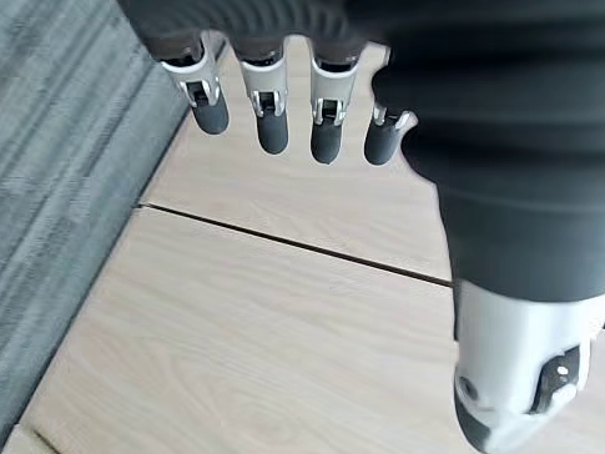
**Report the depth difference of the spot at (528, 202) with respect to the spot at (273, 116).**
-115 millimetres

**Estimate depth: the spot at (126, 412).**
542 millimetres

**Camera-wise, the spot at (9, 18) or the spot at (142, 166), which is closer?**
the spot at (9, 18)

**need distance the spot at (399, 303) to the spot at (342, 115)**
337 millimetres

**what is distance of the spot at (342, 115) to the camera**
166 millimetres

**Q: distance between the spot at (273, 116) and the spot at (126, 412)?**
542 millimetres

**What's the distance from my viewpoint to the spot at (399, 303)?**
458 millimetres

